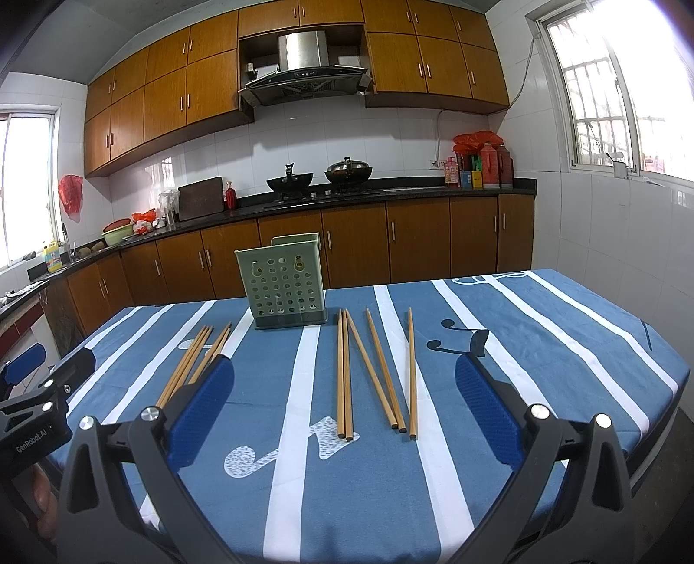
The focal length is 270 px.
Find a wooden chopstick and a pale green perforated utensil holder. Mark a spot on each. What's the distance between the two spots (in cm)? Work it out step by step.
Wooden chopstick: at (381, 359), depth ~ 33.1 cm
Pale green perforated utensil holder: at (280, 275), depth ~ 40.7 cm
Offset across the image ~ 18.4 cm
Depth offset = 40.7 - 33.1 = 7.6 cm
Straight-line distance = sqrt(offset across the image**2 + depth offset**2) = sqrt(18.4**2 + 7.6**2) = 19.9 cm
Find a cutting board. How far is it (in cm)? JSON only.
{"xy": [201, 198], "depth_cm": 182.5}
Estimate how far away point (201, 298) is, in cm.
157.9
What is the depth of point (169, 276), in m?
1.504
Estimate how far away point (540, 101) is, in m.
1.123
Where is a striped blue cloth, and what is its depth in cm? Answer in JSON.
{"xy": [287, 492], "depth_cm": 16.7}
